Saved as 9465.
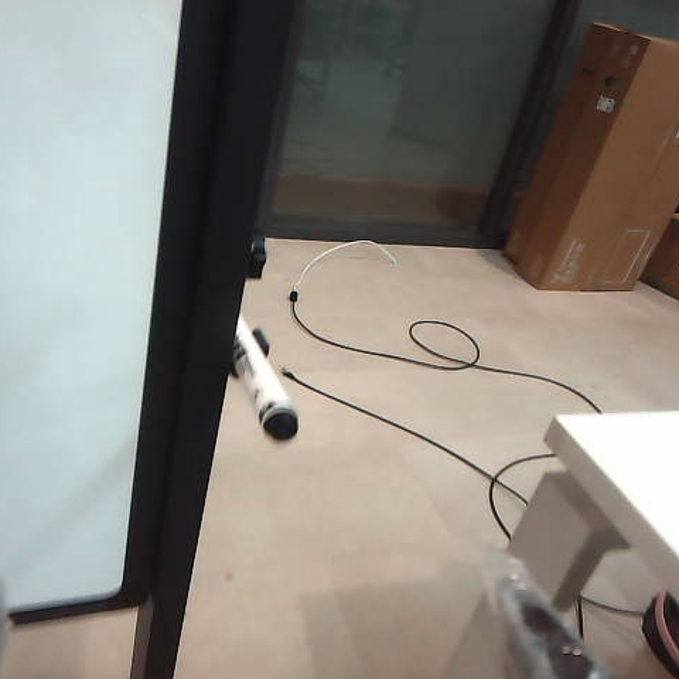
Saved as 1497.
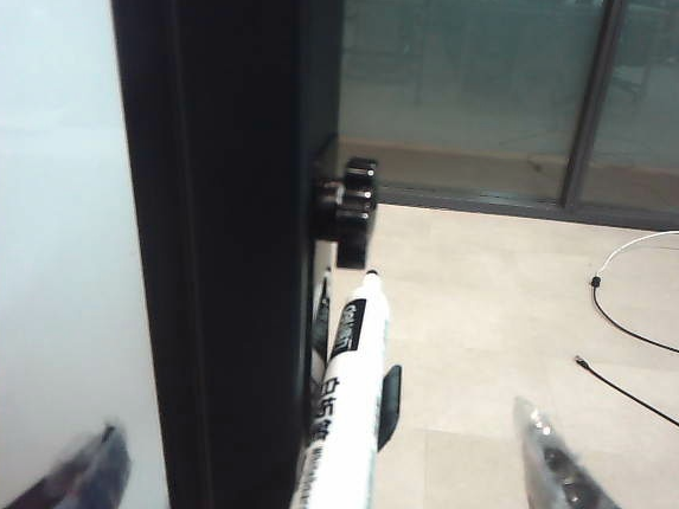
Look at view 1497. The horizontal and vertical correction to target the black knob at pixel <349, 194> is 0 cm to the right and 3 cm up.
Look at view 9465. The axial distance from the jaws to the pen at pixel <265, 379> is 17 cm.
